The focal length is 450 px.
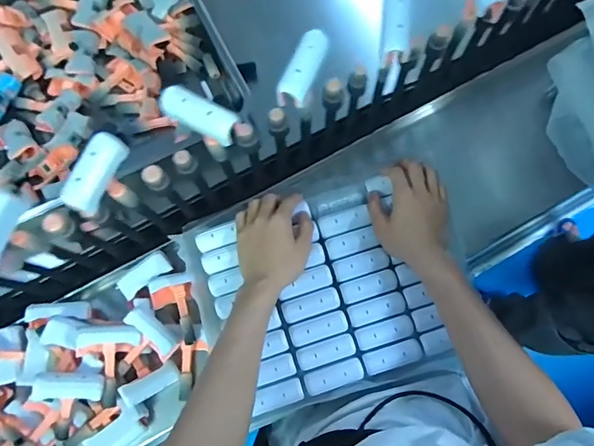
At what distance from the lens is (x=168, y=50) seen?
782mm

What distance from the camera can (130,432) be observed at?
24.11 inches

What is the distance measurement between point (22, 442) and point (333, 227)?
1.629ft

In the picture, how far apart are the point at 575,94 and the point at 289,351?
543 millimetres

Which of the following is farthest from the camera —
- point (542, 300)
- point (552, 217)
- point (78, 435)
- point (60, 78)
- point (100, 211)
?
point (552, 217)

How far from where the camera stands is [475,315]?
493mm

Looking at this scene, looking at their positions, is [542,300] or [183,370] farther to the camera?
[542,300]

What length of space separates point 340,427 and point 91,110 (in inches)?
25.13

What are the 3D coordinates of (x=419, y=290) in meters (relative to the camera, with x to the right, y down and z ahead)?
(0.167, 0.093, 0.590)

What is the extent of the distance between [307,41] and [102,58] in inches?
18.54

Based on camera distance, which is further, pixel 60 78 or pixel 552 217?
pixel 552 217

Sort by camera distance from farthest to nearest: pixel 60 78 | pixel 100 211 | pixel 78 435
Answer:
pixel 60 78, pixel 78 435, pixel 100 211

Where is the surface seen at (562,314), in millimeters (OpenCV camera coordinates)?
(565, 196, 896)

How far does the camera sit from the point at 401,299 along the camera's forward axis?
0.588 m

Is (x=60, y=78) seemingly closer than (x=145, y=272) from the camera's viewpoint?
No

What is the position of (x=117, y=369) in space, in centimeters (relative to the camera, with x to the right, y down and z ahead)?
(-23.8, 19.9, 60.3)

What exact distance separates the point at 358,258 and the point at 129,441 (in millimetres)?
405

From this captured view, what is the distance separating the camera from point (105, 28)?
79.4cm

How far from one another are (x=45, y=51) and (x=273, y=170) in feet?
1.406

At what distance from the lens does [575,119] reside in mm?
643

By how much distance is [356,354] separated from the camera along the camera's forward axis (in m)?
0.571

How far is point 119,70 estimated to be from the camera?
0.777 meters

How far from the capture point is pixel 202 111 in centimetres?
46.5
